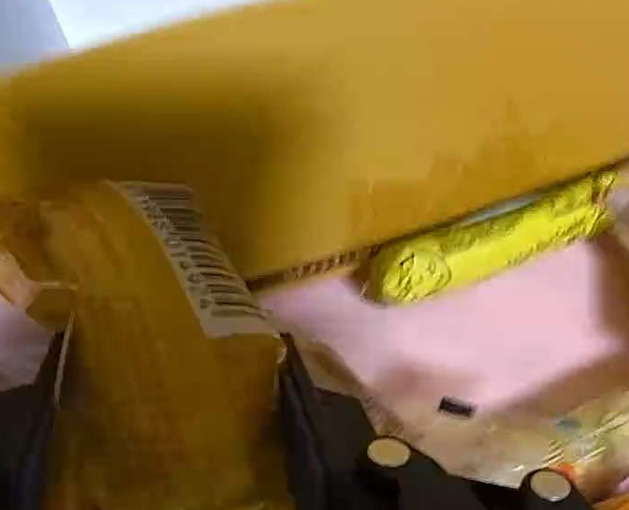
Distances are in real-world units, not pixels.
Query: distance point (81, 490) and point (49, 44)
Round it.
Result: About 27 cm apart.
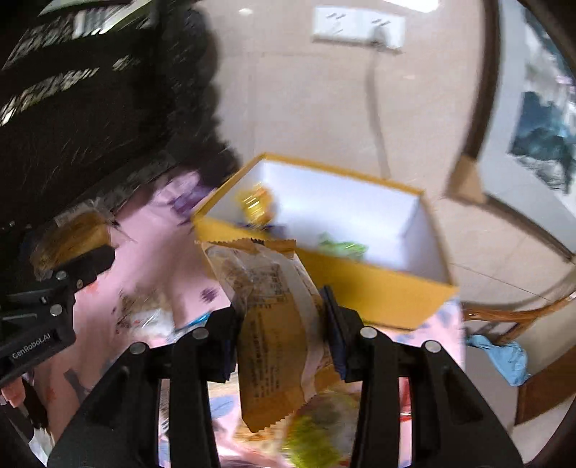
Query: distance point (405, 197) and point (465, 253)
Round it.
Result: About 31 cm apart.
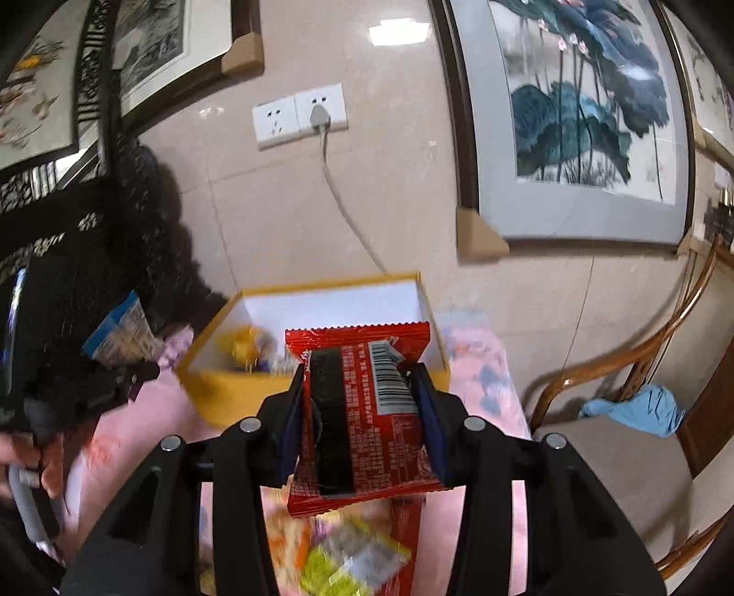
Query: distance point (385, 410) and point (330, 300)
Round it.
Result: About 39 cm apart.
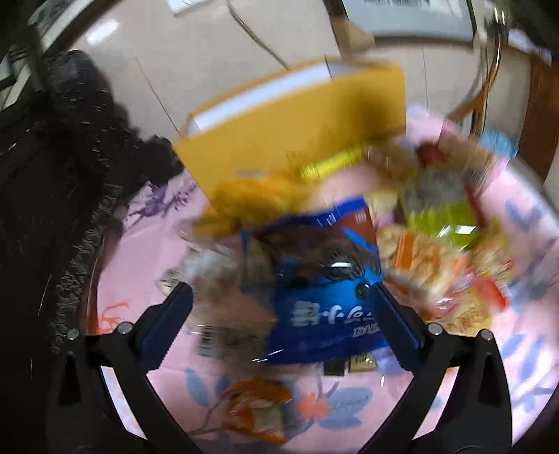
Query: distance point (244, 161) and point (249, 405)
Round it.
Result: About 25 cm apart.
